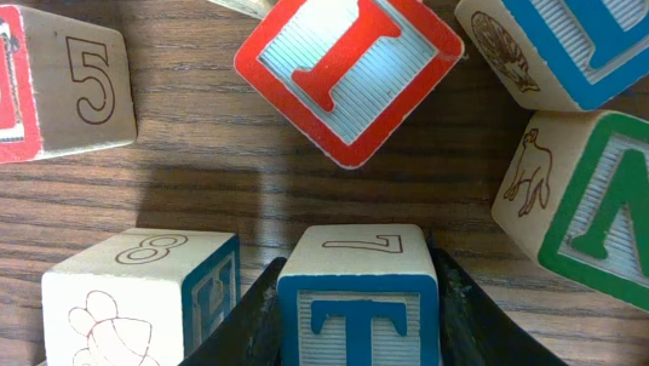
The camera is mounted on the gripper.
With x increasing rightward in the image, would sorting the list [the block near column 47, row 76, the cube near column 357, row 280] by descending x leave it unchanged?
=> no
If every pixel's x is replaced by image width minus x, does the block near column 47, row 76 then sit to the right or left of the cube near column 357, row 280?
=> right
